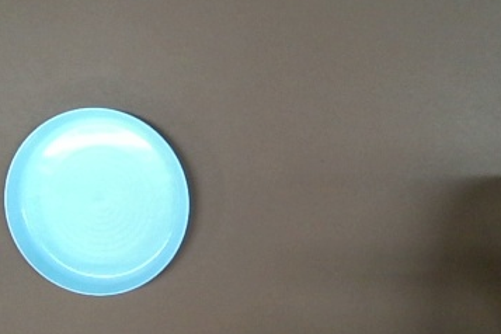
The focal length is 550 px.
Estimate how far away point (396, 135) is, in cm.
51.6
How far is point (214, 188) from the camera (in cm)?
53.8
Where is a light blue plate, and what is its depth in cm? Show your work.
Location: (98, 199)
Opposite edges: (30, 135), (163, 268)
Apparent size = √((163 - 30)² + (268 - 135)²) = 188 px
Physical size ≈ 18.4 cm
Distance from the camera = focal length · physical size / apparent size = 550 · 18.4 / 188 = 53.8 cm
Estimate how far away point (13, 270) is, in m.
0.57
